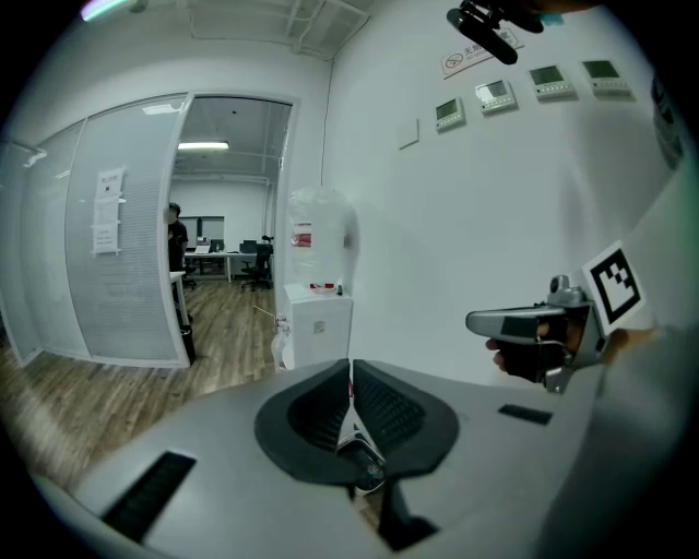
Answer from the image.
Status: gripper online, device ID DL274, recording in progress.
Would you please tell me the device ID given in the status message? The device ID is DL274.
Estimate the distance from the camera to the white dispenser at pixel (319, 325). 71.4cm
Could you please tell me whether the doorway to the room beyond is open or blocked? The doorway is open.
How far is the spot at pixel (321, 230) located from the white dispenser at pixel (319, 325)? 41.0cm
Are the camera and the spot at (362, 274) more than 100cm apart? no
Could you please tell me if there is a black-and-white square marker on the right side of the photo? Yes, there is a black-and-white square marker on the right.
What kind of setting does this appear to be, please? An indoor office
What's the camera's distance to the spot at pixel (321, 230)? 65.5cm
